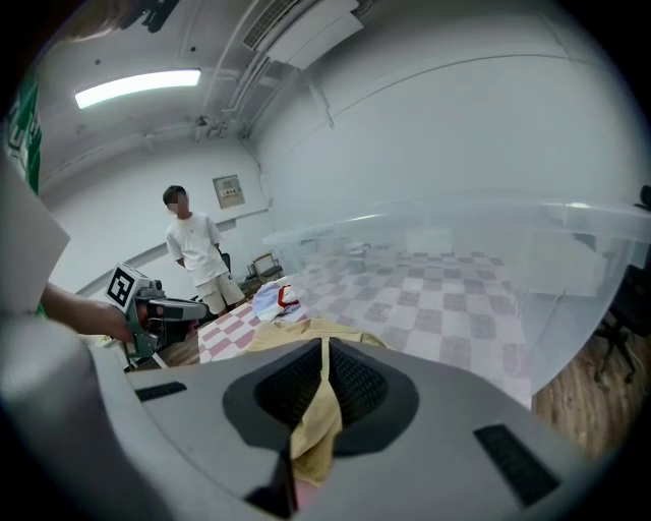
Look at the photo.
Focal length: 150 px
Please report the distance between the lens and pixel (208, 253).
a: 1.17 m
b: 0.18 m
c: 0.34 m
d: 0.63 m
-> a: 1.17 m
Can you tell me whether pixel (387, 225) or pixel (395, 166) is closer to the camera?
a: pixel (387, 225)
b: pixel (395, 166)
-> a: pixel (387, 225)
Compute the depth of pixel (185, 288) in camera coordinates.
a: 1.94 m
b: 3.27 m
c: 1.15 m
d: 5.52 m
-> a: 1.94 m
